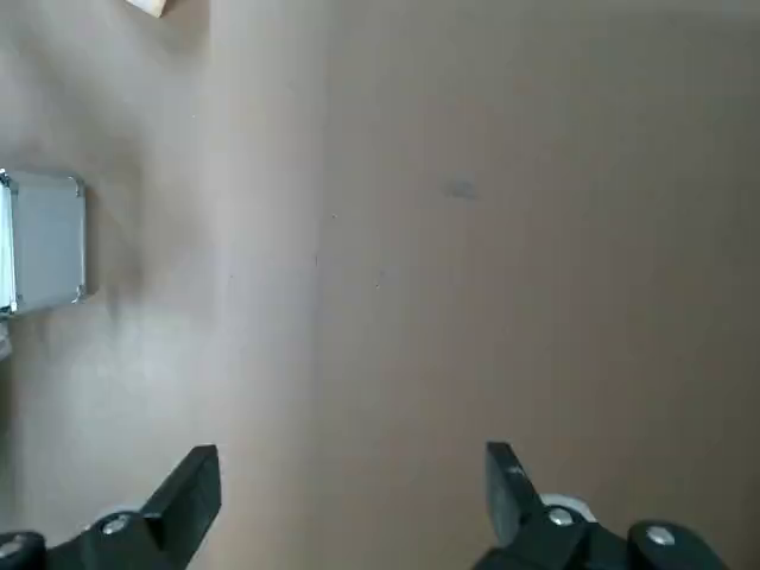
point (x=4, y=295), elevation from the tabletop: 0.13 metres
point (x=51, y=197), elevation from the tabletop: 0.06 metres
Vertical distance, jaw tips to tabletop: 0.43 metres
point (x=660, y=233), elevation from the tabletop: 0.00 metres
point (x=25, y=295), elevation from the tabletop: 0.11 metres
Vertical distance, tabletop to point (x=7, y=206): 0.12 metres
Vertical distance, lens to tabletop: 0.58 metres
